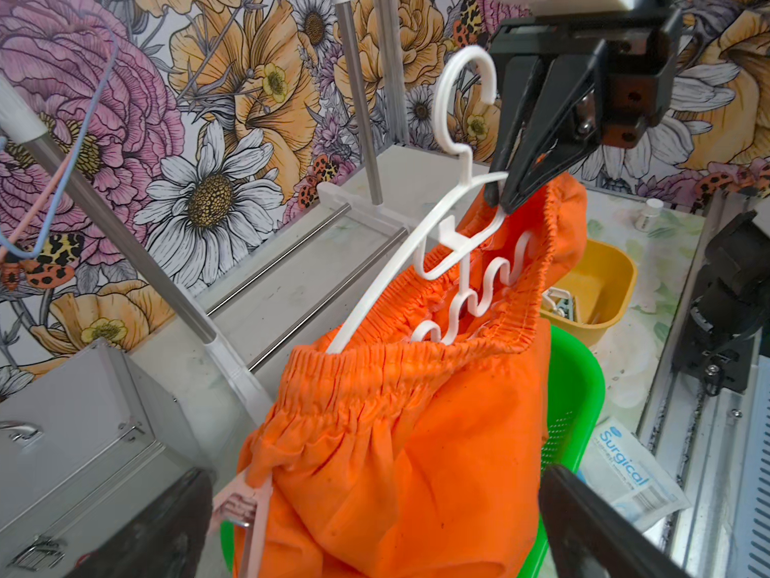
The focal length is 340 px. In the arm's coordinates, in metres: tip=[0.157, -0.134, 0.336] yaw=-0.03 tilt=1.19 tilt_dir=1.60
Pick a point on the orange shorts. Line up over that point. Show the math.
Orange shorts: pixel (398, 438)
Where the gripper would land: (417, 558)
Gap right in the picture ≈ -0.002 m
Gap up in the picture ≈ 0.048 m
Picture right, in the arm's axes = (cos(yaw), sin(yaw)) = (cos(-0.03), sin(-0.03)) = (1.000, -0.030)
Picture up, in the arm's axes = (-sin(yaw), cos(yaw)) = (0.030, 1.000)
Move = gap right × picture right + gap up × picture up = -0.002 × (1.000, -0.030) + 0.048 × (0.030, 1.000) = (-0.001, 0.048) m
Goal = tip + move = (0.157, -0.134) + (-0.001, 0.048) = (0.156, -0.086) m
Length of the move = √((-0.001)² + 0.048²) = 0.048 m
Already lined up (within 0.02 m)? 0.048 ≥ 0.02, so no
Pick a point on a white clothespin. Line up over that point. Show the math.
White clothespin: pixel (429, 328)
Where the gripper would land: (417, 558)
Gap right in the picture ≈ 0.021 m
Gap up in the picture ≈ 0.102 m
Picture right, in the arm's axes = (cos(yaw), sin(yaw)) = (cos(-0.03), sin(-0.03)) = (1.000, -0.030)
Picture up, in the arm's axes = (-sin(yaw), cos(yaw)) = (0.030, 1.000)
Move = gap right × picture right + gap up × picture up = 0.021 × (1.000, -0.030) + 0.102 × (0.030, 1.000) = (0.024, 0.101) m
Goal = tip + move = (0.157, -0.134) + (0.024, 0.101) = (0.181, -0.033) m
Length of the move = √(0.024² + 0.101²) = 0.104 m
Already lined up (within 0.02 m)? 0.104 ≥ 0.02, so no
